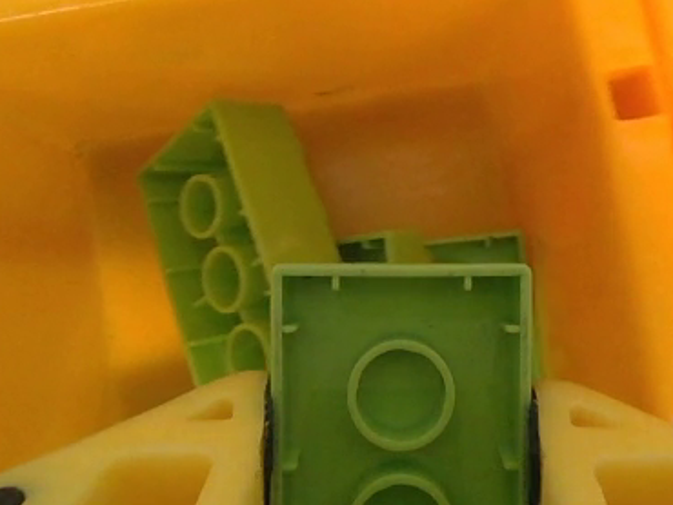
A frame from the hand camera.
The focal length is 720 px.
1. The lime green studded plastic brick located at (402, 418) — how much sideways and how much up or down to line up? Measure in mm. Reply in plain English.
Needs 0 millimeters to the left and 9 millimeters up to point at the lime green studded plastic brick located at (402, 418).
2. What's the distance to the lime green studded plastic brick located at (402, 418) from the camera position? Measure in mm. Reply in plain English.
Around 82 millimeters.
